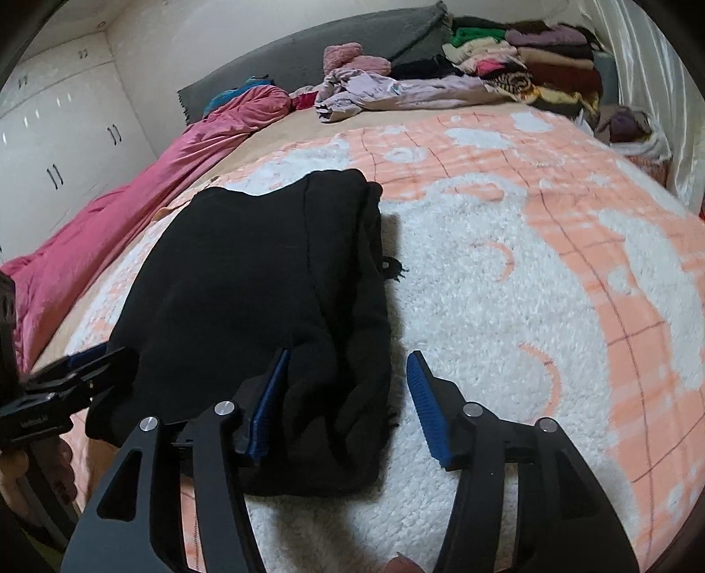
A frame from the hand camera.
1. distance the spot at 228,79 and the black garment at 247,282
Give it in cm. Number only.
224.5
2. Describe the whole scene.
A gripper with two dark jaws reaches over a bed where a folded black cloth item stands. Behind it are a grey headboard, a long pink cloth and piles of assorted clothes and fabrics. White cupboards stand on the left, and a pale, shiny curtain hangs on the right.
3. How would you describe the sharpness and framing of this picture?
Slightly soft, wide-angle view with dark corners
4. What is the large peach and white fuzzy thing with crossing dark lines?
It is a blanket spread over the bed.
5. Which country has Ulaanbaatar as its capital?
Mongolia
